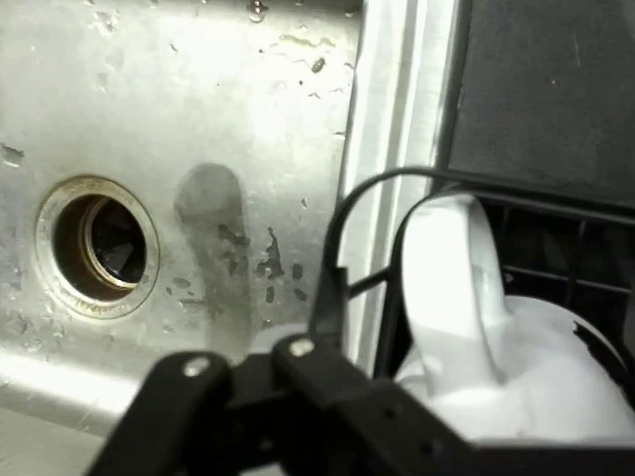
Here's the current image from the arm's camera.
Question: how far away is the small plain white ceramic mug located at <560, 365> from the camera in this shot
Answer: Around 15.0 cm

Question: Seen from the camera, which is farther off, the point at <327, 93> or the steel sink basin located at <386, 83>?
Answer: The point at <327, 93>

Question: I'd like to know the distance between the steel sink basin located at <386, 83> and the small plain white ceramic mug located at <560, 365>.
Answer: Around 15.5 cm

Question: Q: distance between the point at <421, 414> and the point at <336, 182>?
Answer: Around 33.7 cm

